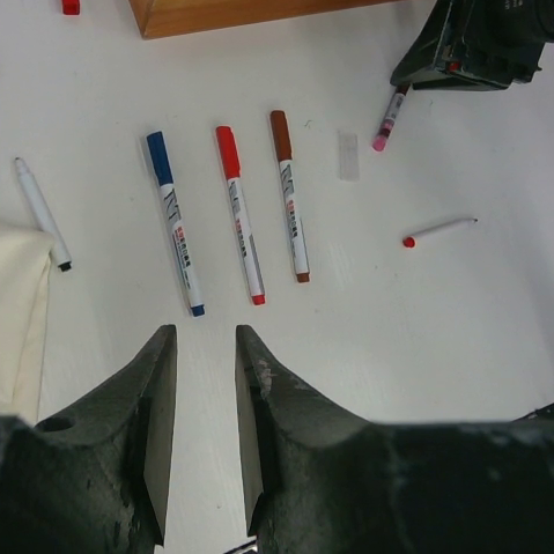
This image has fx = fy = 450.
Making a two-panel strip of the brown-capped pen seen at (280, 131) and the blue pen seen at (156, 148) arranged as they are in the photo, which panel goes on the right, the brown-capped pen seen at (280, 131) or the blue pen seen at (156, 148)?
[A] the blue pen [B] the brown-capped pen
[B] the brown-capped pen
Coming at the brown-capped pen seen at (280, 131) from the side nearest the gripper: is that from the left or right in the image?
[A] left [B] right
[A] left
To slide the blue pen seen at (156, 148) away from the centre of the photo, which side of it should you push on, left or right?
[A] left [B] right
[B] right
